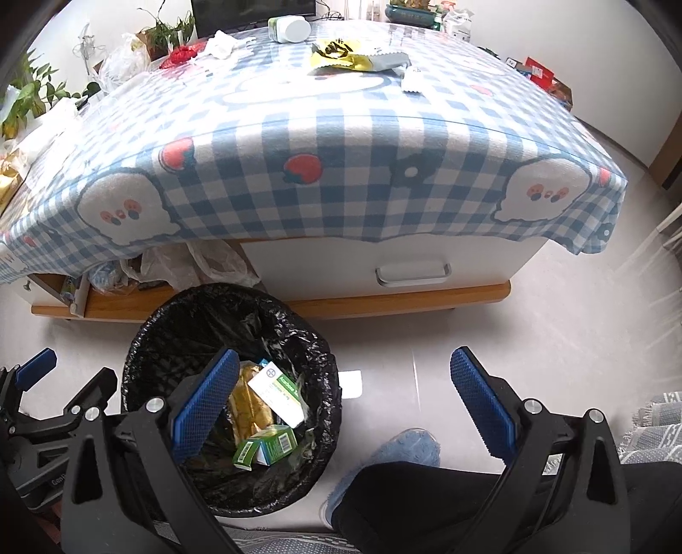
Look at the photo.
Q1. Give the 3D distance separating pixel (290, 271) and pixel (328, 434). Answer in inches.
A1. 7.5 inches

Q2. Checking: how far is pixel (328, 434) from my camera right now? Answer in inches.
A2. 8.9 inches

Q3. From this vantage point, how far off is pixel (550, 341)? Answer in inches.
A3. 20.9 inches

